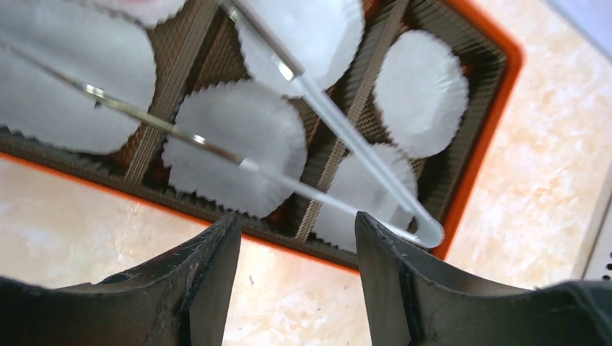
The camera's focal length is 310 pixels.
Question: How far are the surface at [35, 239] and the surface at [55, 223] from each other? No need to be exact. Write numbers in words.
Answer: Fourteen millimetres

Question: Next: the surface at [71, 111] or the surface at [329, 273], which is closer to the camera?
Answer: The surface at [71, 111]

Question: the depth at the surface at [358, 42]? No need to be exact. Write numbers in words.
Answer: Two hundred twenty-five millimetres

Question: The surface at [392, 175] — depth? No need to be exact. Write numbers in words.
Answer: Two hundred thirty-four millimetres

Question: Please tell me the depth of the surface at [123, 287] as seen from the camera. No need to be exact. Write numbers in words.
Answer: Sixty-three millimetres

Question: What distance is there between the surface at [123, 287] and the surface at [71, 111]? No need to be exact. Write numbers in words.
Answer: One hundred sixty-seven millimetres

